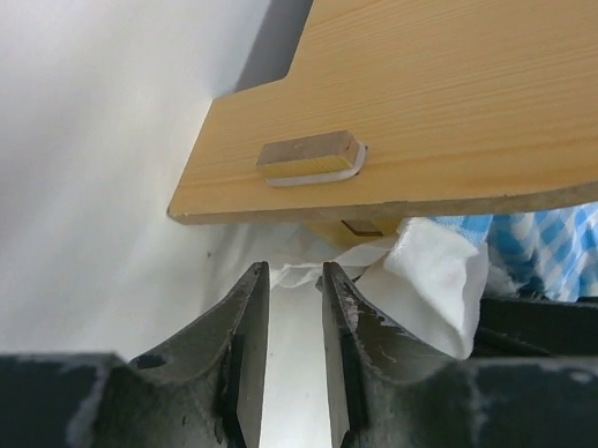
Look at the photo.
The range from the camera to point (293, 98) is 167 millimeters.
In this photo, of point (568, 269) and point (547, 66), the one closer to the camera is point (547, 66).
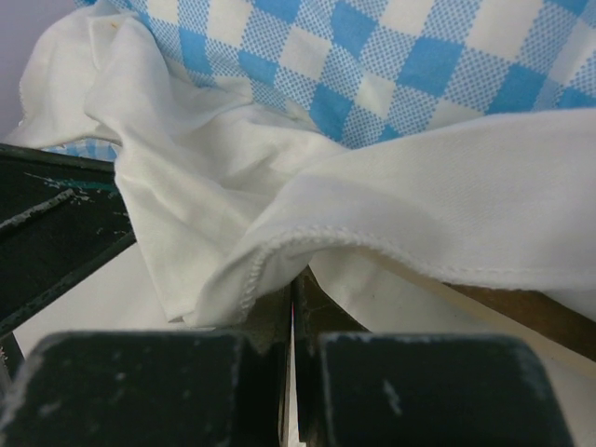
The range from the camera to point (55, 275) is 106 millimeters.
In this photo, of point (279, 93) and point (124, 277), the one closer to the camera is point (279, 93).
